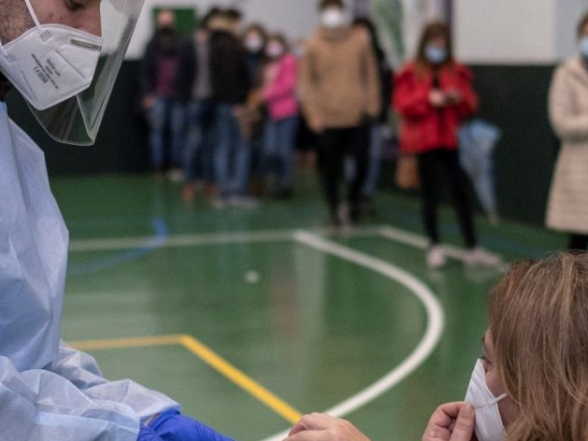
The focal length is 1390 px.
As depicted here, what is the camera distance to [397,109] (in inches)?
359

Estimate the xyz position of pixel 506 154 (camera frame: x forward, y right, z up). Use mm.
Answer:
(11333, 1749, 543)

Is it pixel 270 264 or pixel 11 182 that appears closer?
pixel 11 182

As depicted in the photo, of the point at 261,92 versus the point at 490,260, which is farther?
the point at 261,92

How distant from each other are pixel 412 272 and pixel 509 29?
3.29 meters

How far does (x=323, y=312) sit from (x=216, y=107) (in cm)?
520

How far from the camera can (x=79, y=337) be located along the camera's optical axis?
7.10 m

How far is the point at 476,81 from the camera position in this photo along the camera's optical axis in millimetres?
11772

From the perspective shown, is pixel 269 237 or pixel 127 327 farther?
pixel 269 237

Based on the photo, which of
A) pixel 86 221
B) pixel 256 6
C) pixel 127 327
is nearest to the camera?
pixel 127 327

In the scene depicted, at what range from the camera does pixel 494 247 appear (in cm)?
1001

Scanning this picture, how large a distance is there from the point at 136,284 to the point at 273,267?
3.33 feet

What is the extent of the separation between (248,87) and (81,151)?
2.39 m

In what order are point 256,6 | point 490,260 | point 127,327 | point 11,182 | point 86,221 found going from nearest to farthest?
point 11,182 → point 127,327 → point 490,260 → point 86,221 → point 256,6

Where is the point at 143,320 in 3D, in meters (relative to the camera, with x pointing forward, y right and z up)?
(7.56, -0.81, -0.54)

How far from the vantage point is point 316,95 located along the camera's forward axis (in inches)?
419

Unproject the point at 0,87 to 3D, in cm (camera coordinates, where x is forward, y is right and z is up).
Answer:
(201, -42, 19)

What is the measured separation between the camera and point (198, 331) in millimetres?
7290

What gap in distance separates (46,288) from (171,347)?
5.05 meters

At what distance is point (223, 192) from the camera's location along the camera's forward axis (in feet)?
41.6

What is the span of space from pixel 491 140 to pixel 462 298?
10.4 feet

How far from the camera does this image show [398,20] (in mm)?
13408

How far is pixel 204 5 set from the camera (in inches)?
638
